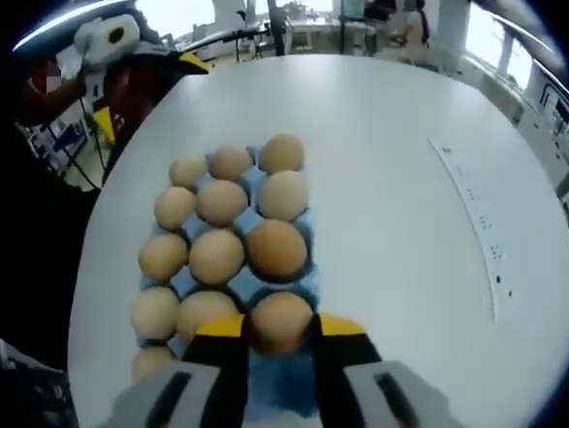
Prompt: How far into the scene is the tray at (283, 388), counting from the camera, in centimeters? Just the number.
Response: 9.5

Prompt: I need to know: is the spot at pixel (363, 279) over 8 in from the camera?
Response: no

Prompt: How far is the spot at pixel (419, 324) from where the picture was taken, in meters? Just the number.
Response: 0.127

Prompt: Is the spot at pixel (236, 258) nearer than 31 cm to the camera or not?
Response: yes

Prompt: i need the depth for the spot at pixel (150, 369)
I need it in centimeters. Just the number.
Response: 8.4

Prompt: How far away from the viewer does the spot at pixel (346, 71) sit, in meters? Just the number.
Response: 0.399

